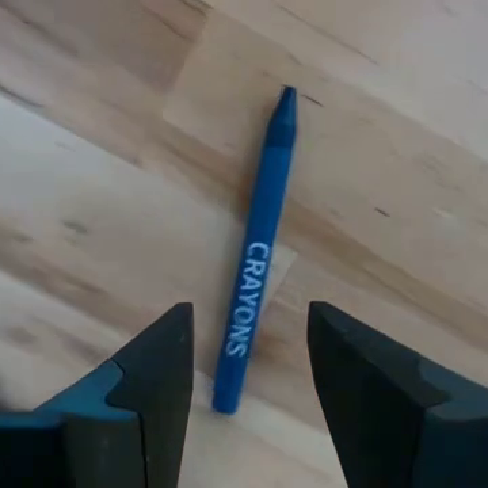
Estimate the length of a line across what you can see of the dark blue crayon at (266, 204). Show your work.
True size ≈ 8.9 cm
Endpoints: (223, 412), (291, 87)
Size in the image = sqrt((291 - 223)^2 + (412 - 87)^2) = 332 px
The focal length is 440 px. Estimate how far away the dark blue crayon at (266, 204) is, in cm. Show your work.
Distance = focal length * true size / size in the image = 440 * 8.9 / 332 = 11.8 cm
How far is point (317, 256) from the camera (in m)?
0.118
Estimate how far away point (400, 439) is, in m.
0.065
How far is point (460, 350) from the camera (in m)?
0.121
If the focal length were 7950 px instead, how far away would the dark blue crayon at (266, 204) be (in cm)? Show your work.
Distance = focal length * true size / size in the image = 7950 * 8.9 / 332 = 213.1 cm
